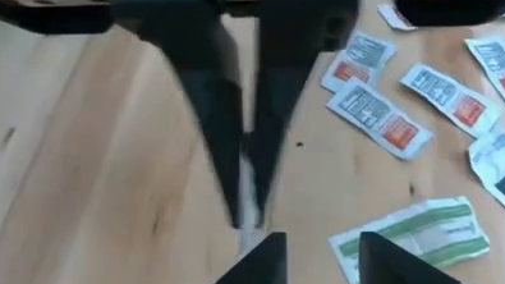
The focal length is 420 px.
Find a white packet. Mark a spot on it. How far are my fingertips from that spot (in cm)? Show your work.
Where the fingertips would meet: at (326, 254), depth ≈ 11.0 cm
White packet: at (473, 113), depth ≈ 26.7 cm
Ahead = object depth - fingertip depth = 26.7 - 11.0 = 15.7 cm
Right of the fingertips ≈ 11.0 cm
Down from the fingertips ≈ -6.4 cm
Total distance = √(ahead² + right² + down²) = √(15.7² + 11.0² + (-6.4)²) = 20.2 cm
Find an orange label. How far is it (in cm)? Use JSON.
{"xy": [400, 133], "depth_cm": 25.0}
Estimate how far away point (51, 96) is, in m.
0.23
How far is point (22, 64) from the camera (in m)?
0.23
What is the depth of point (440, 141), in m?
0.25
